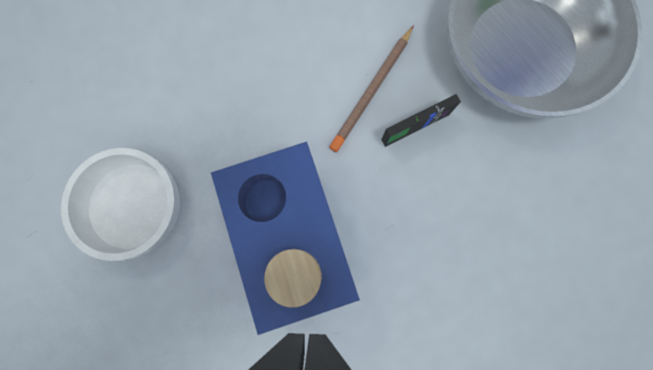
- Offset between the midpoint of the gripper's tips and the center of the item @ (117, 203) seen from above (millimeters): 153
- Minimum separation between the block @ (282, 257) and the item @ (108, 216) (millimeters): 41
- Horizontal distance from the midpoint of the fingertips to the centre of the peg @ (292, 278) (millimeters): 17
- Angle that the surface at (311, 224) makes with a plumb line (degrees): 90
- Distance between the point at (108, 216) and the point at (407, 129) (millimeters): 228
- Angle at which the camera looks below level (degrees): 81
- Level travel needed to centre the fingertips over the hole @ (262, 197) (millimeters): 63
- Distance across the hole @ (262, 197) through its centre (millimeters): 27
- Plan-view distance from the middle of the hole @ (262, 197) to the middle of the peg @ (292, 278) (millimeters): 47
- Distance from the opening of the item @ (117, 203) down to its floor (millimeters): 19
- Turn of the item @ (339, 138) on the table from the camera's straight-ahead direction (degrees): 37
